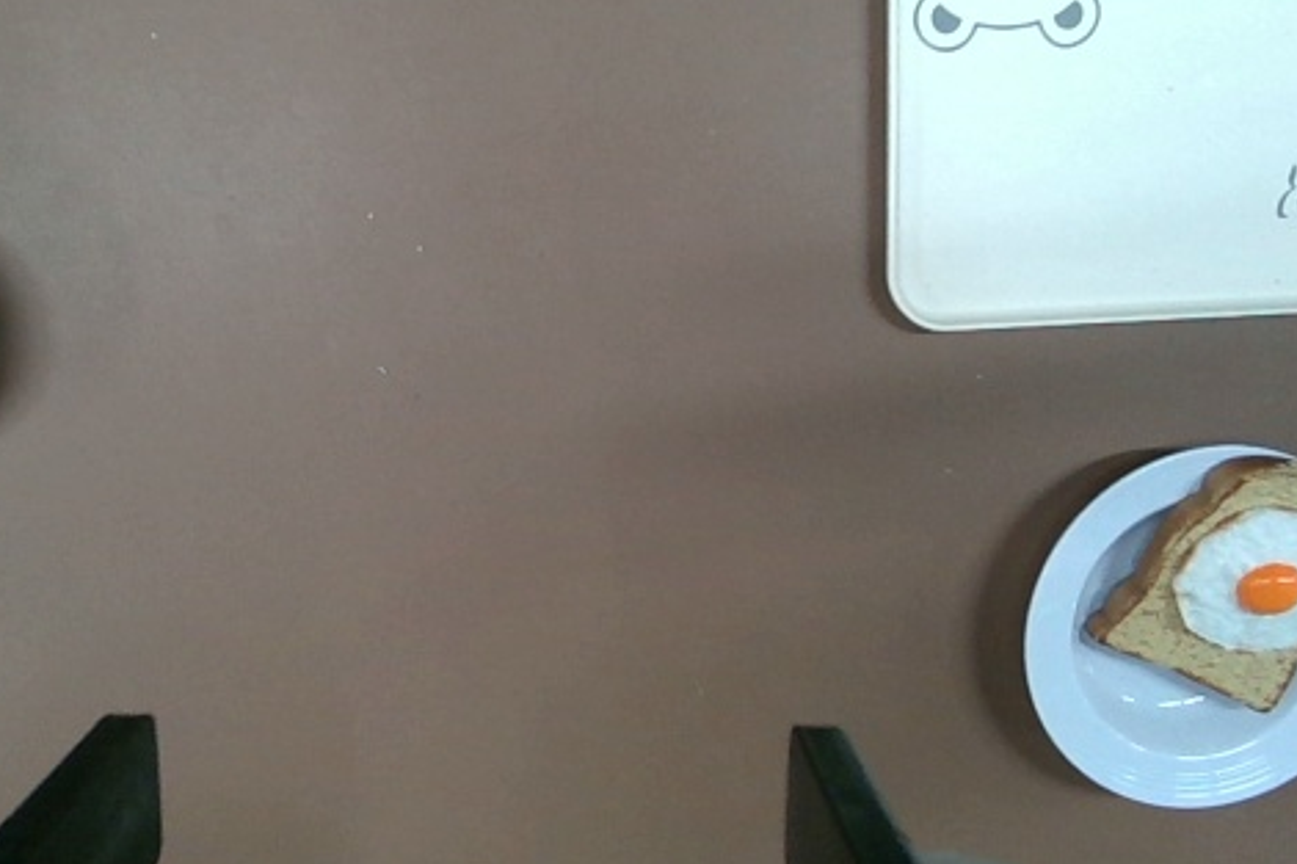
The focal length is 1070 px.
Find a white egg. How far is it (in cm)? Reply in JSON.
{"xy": [1256, 539], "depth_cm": 58.4}
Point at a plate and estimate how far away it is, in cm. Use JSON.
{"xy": [1163, 741], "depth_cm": 63.2}
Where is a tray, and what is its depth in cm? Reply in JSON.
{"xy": [1157, 23], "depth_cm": 58.9}
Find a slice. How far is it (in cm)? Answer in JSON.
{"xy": [1138, 622], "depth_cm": 59.8}
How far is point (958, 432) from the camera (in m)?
0.623
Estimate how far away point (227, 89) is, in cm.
57.6
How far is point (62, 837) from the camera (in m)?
0.122
